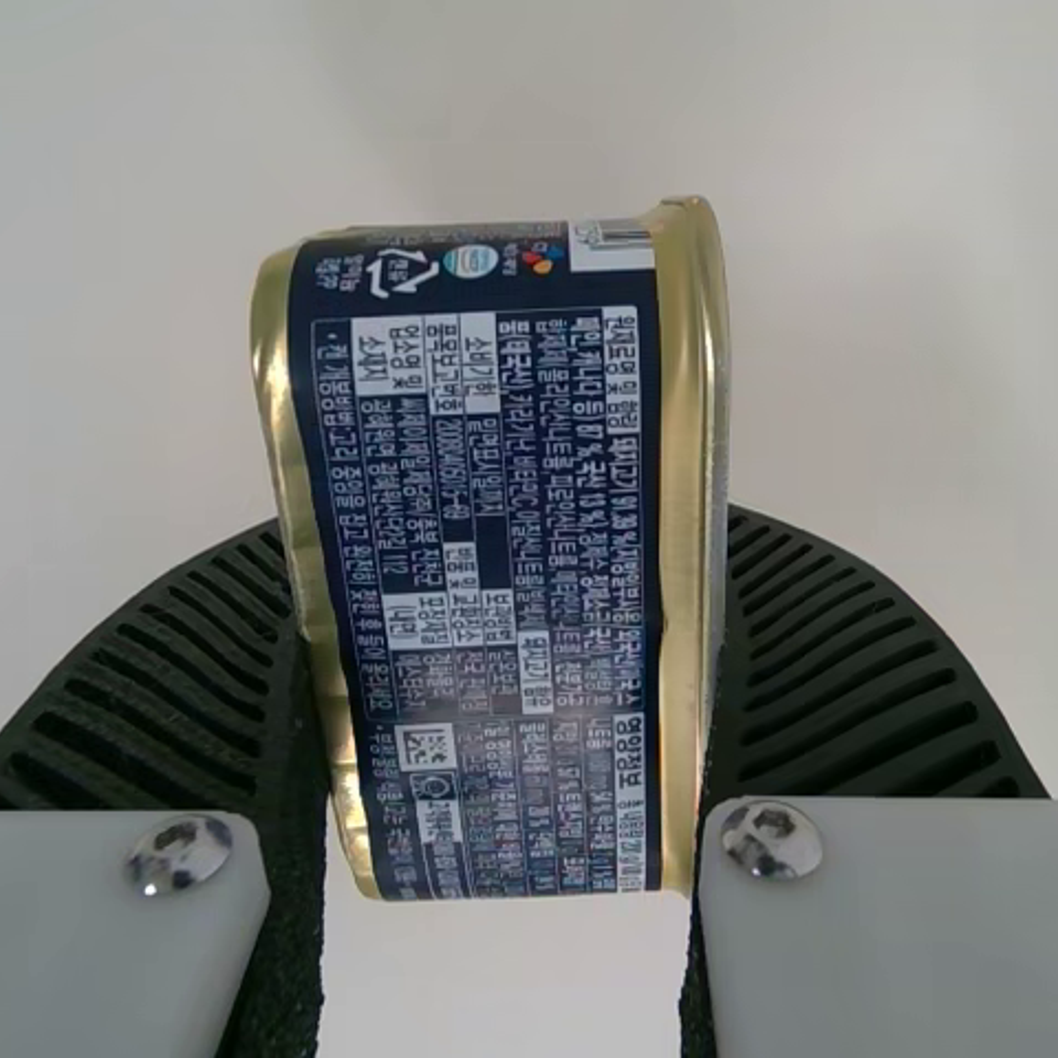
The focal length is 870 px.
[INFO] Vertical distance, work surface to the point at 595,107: 0mm.
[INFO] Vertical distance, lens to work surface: 228mm.
